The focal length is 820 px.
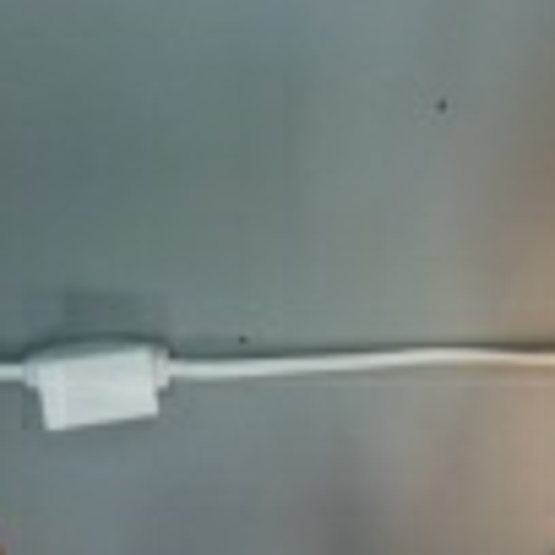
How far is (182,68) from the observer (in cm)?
30.7

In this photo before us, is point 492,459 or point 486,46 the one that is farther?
point 492,459

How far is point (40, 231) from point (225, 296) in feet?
0.254

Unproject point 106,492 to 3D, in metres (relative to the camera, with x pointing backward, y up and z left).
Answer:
(-0.373, -0.097, 0.077)

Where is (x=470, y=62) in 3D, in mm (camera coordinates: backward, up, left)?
(-308, 79, -71)

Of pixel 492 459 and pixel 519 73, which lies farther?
pixel 492 459

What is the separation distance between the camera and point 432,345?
0.345 metres

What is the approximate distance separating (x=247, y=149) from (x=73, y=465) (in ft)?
0.534

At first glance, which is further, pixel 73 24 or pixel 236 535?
pixel 236 535

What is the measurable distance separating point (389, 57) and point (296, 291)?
9.8 cm

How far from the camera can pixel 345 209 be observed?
1.069 ft

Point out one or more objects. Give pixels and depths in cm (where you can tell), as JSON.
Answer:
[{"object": "white connector block", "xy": [95, 383], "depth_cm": 32.6}, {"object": "white cable", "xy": [372, 361]}]

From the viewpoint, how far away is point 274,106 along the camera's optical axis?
0.312 meters

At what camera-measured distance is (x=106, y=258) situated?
0.333 m

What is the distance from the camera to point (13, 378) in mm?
355

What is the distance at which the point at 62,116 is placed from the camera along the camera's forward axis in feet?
1.027

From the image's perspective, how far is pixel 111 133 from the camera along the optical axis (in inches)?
12.41

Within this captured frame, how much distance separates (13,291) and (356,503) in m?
0.176
